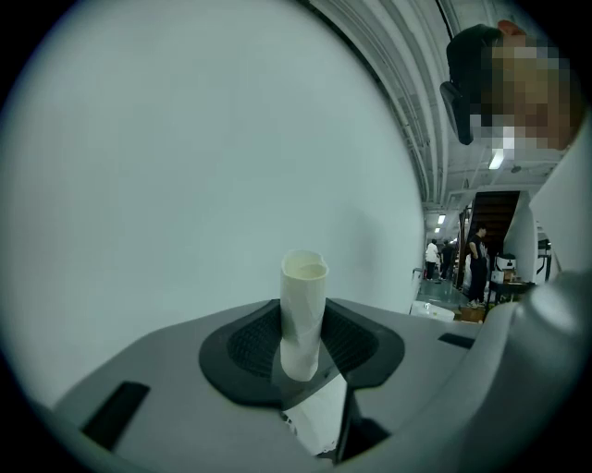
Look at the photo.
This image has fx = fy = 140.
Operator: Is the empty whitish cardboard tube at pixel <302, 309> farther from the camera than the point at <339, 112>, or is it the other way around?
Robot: The point at <339, 112>.
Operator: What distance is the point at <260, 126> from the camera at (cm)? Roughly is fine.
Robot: Around 14 cm.
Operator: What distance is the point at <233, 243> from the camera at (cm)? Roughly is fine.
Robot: Around 13 cm.
